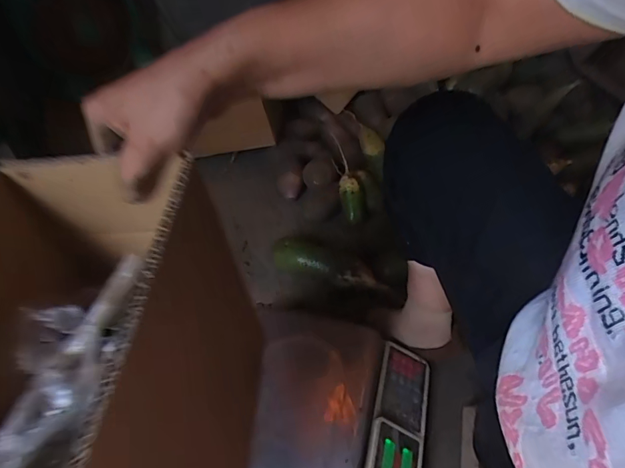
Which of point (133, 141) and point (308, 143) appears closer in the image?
point (133, 141)

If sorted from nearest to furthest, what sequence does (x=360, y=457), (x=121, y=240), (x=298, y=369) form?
(x=121, y=240), (x=360, y=457), (x=298, y=369)

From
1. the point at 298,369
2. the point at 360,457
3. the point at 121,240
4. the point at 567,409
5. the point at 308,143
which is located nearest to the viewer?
the point at 567,409

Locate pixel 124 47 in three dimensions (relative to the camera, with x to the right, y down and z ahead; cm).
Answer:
(-45.7, -45.3, 102.7)

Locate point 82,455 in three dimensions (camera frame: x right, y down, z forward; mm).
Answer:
(-87, 84, 160)

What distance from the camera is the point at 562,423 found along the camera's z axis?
26.1 centimetres

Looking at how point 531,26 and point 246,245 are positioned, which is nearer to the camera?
point 531,26

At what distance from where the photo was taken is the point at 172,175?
0.302 m

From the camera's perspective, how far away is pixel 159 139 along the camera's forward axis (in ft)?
0.869

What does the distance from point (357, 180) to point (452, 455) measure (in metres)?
0.610

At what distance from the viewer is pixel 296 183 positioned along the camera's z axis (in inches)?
40.99

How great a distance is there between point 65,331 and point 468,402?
654 mm

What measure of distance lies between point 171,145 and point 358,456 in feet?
1.628

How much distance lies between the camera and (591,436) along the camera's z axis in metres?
0.227

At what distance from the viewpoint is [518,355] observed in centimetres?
33.9

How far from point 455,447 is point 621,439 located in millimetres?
535

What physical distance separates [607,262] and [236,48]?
0.245 meters

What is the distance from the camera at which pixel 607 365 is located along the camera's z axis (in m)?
0.230

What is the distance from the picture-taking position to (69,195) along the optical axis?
31.4 centimetres

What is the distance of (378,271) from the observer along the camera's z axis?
83.8 centimetres

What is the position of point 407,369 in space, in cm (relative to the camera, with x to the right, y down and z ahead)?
(15.8, 22.5, 70.1)

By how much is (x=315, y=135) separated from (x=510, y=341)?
92.4cm
